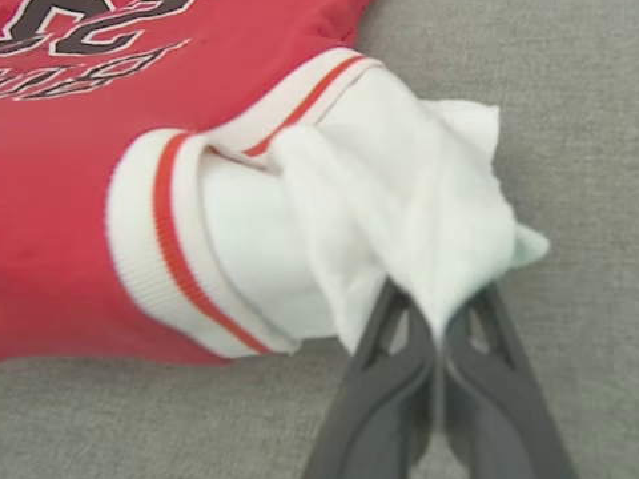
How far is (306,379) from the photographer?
0.564ft

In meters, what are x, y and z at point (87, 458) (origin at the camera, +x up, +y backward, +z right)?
(-0.057, -0.181, -0.060)

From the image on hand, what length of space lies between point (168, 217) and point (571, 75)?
0.498 feet

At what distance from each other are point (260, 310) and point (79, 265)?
0.116 ft

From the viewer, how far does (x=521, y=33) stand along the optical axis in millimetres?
235

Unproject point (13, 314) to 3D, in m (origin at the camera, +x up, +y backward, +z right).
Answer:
(-0.015, -0.145, -0.062)

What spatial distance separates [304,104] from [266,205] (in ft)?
0.174

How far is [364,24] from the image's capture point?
269mm

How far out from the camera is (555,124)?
0.652 feet

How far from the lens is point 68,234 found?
134 mm

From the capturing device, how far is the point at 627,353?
0.147 metres

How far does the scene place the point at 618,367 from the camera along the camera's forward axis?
14.6cm

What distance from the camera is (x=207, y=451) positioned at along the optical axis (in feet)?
0.558

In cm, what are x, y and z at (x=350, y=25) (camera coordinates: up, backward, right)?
(8.7, -26.5, 1.3)

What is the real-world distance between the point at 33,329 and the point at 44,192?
0.097 ft

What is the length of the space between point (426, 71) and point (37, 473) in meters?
0.174

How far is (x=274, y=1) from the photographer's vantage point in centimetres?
29.1
